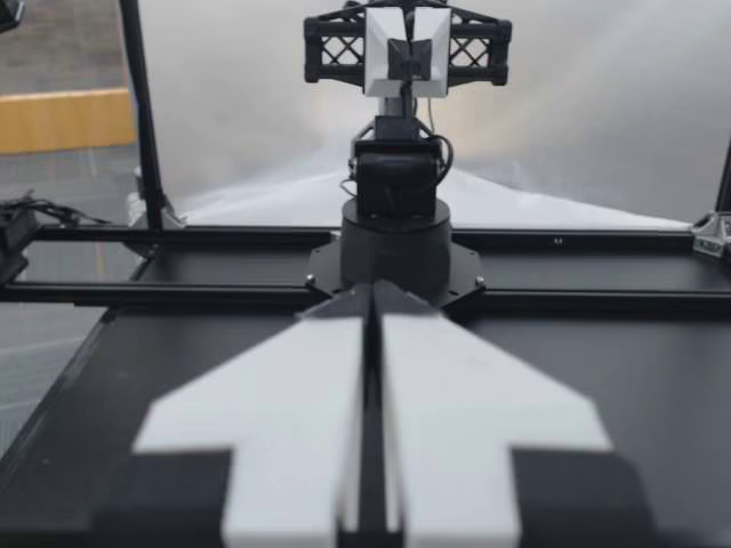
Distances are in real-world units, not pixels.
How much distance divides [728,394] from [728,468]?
84 mm

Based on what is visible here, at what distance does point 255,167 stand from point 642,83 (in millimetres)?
482

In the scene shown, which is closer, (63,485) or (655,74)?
(63,485)

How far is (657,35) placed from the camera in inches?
32.77

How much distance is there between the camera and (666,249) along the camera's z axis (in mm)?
746

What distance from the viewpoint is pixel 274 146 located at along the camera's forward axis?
0.92 metres

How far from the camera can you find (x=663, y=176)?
892 mm

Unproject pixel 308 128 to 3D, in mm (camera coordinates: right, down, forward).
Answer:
(-66, -196, 910)

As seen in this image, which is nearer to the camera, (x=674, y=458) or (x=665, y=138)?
(x=674, y=458)

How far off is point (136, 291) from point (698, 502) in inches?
19.07

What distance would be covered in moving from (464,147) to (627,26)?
0.24 metres

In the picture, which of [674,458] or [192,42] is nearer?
[674,458]

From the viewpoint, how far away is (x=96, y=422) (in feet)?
1.68

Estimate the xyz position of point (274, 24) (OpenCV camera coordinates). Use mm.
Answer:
(-102, -304, 847)

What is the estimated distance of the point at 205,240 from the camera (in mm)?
782

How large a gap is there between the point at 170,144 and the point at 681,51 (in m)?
0.61

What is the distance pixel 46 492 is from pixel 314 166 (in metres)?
0.57

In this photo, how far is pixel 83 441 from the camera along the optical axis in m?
0.49

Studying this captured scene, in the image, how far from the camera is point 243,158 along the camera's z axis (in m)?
0.92

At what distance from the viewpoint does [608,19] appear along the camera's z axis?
850mm

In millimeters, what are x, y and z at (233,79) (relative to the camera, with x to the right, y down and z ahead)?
(-155, -248, 877)
